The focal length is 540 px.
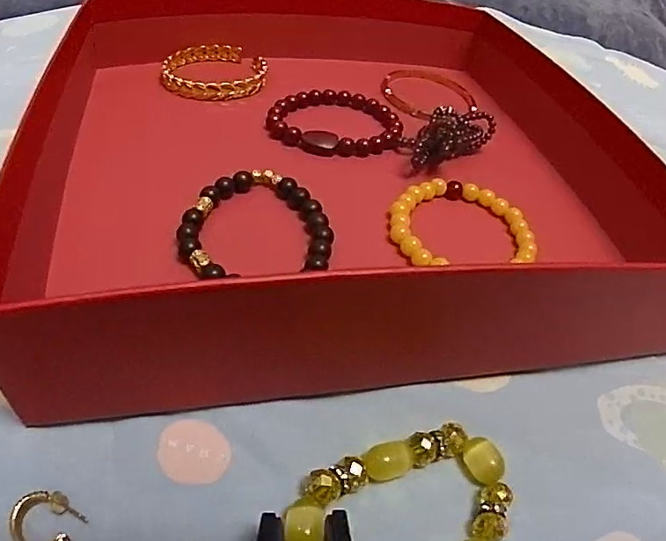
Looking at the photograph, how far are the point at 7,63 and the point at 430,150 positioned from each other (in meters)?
0.277

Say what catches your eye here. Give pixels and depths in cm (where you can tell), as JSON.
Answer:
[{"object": "yellow bead bracelet", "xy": [470, 512]}, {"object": "red tray", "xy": [347, 345], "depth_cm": 13.3}]

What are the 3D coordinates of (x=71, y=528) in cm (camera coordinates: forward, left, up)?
(11.1, 6.5, -6.1)

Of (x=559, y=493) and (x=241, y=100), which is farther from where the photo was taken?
(x=241, y=100)

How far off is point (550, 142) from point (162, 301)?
236 mm

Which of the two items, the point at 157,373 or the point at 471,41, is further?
the point at 471,41

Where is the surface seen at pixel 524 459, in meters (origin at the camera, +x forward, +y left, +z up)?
(0.145, -0.057, -0.053)

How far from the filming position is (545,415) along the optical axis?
15.8 cm

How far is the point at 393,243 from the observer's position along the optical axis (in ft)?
0.658

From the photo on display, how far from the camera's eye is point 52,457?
12.3cm

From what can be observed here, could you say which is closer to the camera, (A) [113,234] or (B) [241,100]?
(A) [113,234]

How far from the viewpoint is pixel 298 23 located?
30.0 cm

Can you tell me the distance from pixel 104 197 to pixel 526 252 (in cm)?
16.5

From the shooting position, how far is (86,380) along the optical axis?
0.387 feet

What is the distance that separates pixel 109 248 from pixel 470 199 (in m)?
0.146

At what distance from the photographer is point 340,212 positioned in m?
0.210

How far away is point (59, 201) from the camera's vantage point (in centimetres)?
18.9

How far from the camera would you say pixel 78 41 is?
0.760 ft
